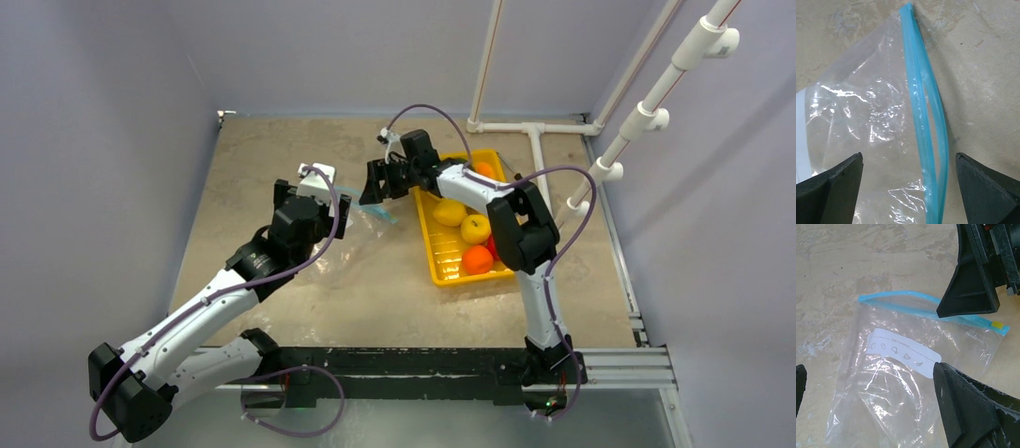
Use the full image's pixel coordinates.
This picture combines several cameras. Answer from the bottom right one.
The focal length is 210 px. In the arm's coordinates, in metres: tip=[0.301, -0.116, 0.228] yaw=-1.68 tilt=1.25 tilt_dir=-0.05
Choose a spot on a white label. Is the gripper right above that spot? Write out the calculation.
White label: pixel (903, 351)
Spot straight below the gripper: (903, 397)
Error right in the image ≈ 0.003 m
Error up in the image ≈ 0.076 m
Image right, in the arm's axes = (cos(yaw), sin(yaw)) = (cos(-1.68), sin(-1.68)) = (-0.109, -0.994)
Image up, in the arm's axes = (-sin(yaw), cos(yaw)) = (0.994, -0.109)
Move = error right × image right + error up × image up = 0.003 × (-0.109, -0.994) + 0.076 × (0.994, -0.109) = (0.075, -0.011) m
New position = tip + move = (0.301, -0.116) + (0.075, -0.011) = (0.376, -0.127) m
Length of the move = √(0.075² + (-0.011)²) = 0.076 m
Lined up (within 0.02 m)? 0.076 ≥ 0.02, so no
